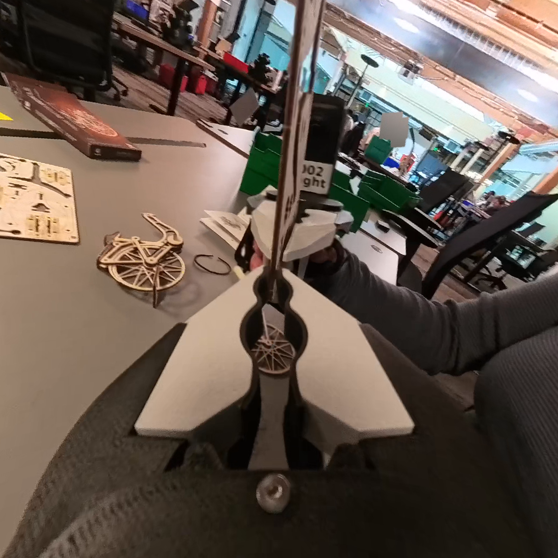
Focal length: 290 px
Is the gap between the camera and the wooden parts sheet near (x=11, y=196) smaller than 14 cm?
no
What is the depth value of the thin wooden sheet near (x=296, y=113) in cm? No need to be exact.
12 cm
Estimate the real-world distance between the thin wooden sheet near (x=296, y=113) and the booklet near (x=228, y=225). In cm, please. No need to be exact.
34 cm
I'd like the distance from the camera to the booklet near (x=228, y=225). In cm, please. No need to be exact.
44 cm
